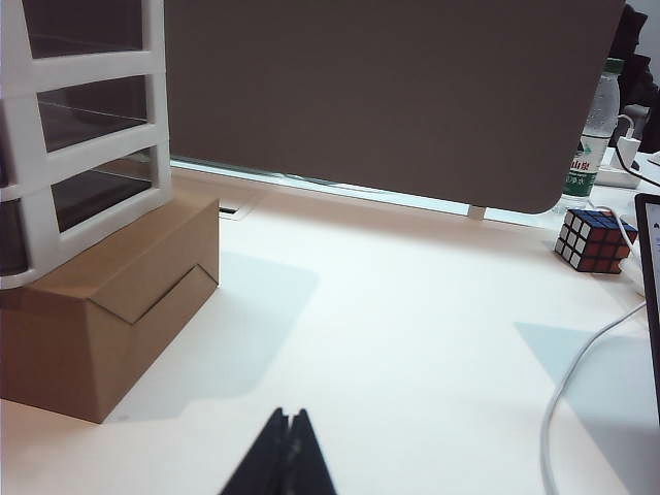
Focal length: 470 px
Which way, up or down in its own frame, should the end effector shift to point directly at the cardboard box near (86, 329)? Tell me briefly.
The gripper should go down.
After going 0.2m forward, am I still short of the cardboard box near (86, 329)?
No.
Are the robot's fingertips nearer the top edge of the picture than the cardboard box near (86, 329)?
No.
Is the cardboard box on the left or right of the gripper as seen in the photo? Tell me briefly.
Looks like left.
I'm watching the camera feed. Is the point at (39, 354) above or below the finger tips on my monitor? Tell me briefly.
In the image, the point at (39, 354) is above the finger tips.
